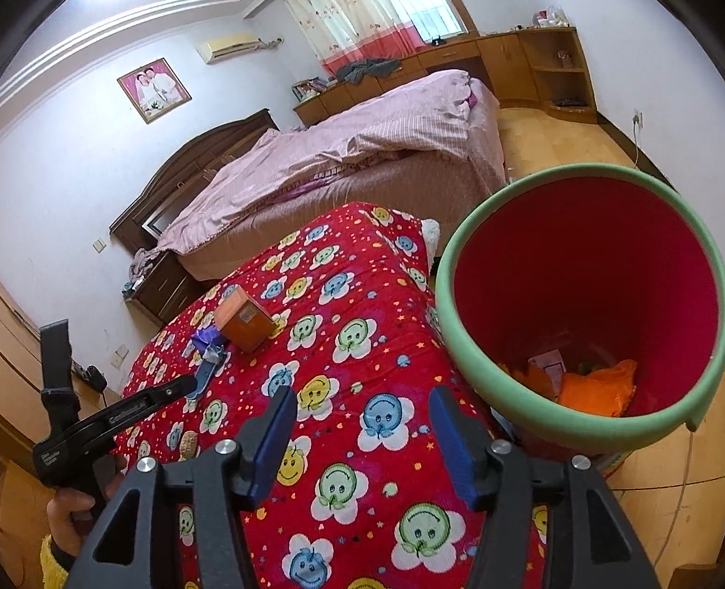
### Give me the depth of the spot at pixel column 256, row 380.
approximately 0.24m

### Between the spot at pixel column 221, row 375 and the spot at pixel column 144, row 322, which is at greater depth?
the spot at pixel column 144, row 322

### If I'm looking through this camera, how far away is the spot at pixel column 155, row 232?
approximately 1.73m

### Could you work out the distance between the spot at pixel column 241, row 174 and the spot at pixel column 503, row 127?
approximately 2.08m

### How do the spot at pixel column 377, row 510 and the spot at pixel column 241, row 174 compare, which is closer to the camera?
the spot at pixel column 377, row 510

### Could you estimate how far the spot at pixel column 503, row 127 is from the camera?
approximately 1.82m

